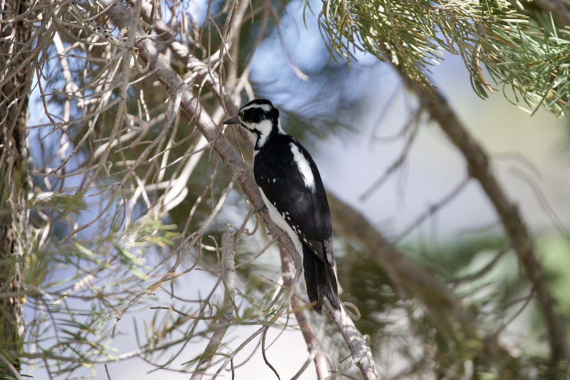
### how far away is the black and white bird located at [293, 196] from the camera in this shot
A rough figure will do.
26 inches

